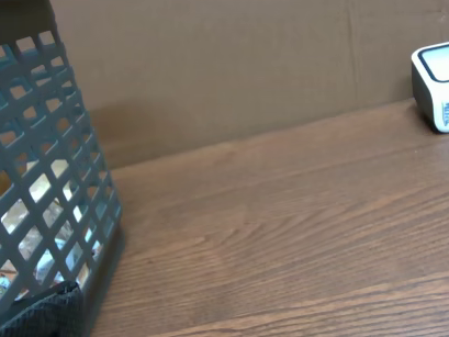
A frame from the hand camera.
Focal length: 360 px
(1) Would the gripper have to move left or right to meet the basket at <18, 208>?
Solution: left
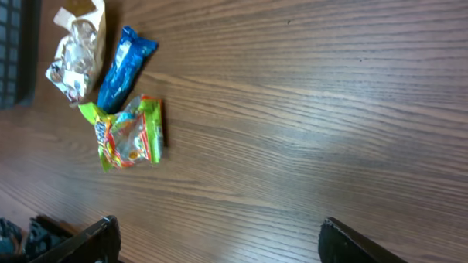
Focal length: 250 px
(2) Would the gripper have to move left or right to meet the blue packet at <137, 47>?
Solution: left
